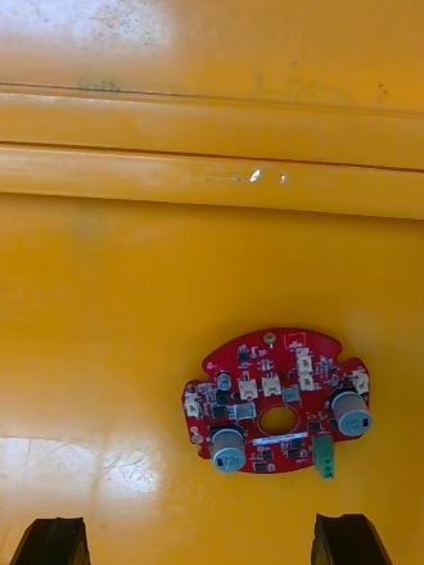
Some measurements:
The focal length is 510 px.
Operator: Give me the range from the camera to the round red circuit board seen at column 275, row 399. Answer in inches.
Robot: 9.8 inches.
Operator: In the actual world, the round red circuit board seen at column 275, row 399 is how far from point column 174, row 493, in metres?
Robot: 0.083 metres.
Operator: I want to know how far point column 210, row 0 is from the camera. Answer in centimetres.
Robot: 20.4 centimetres.
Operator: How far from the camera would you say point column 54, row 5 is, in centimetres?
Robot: 20.3 centimetres.
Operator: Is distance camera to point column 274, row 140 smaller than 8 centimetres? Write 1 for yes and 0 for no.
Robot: 0
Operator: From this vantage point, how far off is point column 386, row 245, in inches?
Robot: 9.3 inches.
